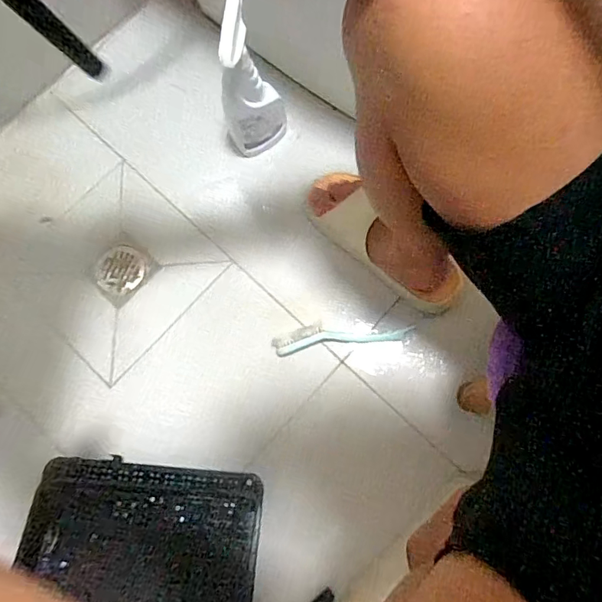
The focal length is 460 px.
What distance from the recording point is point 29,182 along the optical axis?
2.799 feet

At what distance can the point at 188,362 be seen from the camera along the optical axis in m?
0.773

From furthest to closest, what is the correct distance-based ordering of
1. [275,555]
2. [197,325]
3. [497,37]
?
[197,325]
[275,555]
[497,37]

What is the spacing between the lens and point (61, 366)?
0.780 metres

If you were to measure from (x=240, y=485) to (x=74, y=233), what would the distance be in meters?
0.502

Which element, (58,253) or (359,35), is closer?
(359,35)

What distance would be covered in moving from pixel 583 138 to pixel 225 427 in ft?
2.046

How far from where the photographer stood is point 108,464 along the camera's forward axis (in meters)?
0.720

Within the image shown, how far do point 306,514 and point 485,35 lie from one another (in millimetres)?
657

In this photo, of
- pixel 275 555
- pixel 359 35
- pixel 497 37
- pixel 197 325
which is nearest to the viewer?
pixel 497 37

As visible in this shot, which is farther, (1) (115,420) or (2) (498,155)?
(1) (115,420)

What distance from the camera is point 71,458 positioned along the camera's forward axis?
717 millimetres

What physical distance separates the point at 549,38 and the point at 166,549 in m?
0.741

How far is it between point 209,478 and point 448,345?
1.390ft

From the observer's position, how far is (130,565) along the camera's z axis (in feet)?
2.189

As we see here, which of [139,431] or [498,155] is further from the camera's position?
[139,431]

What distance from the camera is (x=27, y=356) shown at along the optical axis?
783 millimetres

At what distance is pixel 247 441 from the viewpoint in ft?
2.430

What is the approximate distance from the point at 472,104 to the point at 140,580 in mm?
709

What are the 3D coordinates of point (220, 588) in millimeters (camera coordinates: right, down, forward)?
(-111, 403, 668)

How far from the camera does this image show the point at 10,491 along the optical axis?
68.1cm

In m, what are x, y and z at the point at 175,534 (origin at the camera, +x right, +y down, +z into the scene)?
(-0.181, 0.340, 0.694)

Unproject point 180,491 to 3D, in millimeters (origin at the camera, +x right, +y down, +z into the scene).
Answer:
(-180, 286, 718)
